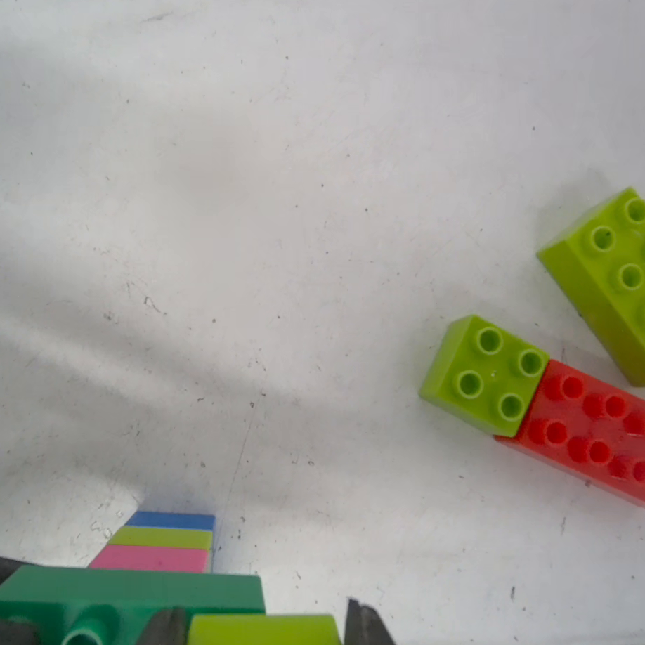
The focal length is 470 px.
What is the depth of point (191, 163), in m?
0.194
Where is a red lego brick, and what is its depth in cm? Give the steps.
Location: (591, 430)
Edge pixels: (591, 480), (630, 394)
Size in pixels = √((630 - 591)² + (480 - 394)²) = 94 px
Physical size ≈ 3.2 cm
Depth = focal length × physical size / size in pixels = 470 × 3.2 / 94 = 16.0 cm
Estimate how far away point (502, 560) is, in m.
0.185
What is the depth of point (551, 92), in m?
0.198
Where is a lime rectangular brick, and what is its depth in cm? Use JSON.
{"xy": [643, 298], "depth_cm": 17.4}
